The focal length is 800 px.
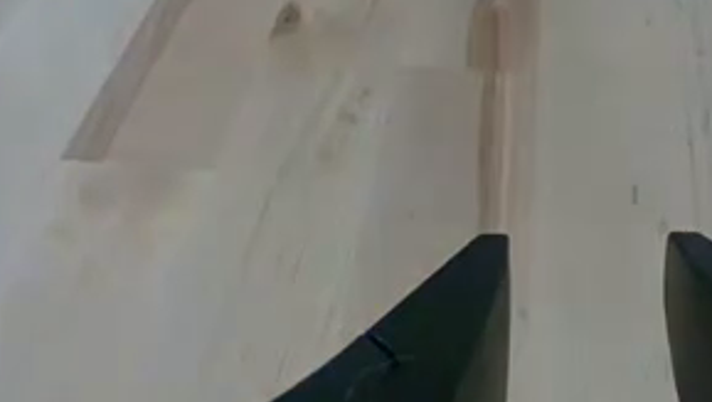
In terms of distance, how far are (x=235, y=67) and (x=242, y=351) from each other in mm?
99

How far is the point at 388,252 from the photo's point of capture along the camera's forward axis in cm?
20.5

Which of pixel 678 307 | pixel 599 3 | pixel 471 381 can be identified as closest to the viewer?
pixel 471 381

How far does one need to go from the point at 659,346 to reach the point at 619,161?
58 mm

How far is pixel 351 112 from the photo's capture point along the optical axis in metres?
0.239

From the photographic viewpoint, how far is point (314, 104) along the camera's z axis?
0.793ft

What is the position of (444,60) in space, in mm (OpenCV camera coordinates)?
(28, -44, 249)

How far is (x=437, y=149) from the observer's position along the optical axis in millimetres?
225

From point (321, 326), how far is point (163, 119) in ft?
0.284

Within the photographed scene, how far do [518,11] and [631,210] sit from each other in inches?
3.54

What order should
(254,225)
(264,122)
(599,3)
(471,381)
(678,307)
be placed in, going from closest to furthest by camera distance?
(471,381) → (678,307) → (254,225) → (264,122) → (599,3)

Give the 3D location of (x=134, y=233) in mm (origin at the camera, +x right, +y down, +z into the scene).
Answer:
(-54, 7, 219)

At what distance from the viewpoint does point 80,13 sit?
28.2 cm

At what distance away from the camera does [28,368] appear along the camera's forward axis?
198mm

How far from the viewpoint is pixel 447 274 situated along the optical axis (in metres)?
0.091

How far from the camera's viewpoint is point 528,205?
20.9 centimetres

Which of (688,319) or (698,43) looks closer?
(688,319)

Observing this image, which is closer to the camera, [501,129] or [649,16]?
[501,129]

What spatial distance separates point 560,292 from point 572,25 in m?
0.104

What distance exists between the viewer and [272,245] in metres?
0.211

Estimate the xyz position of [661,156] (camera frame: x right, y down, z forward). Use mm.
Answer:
(86, -12, 214)

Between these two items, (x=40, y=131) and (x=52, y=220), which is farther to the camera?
(x=40, y=131)

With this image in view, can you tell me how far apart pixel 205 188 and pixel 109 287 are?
0.035 metres
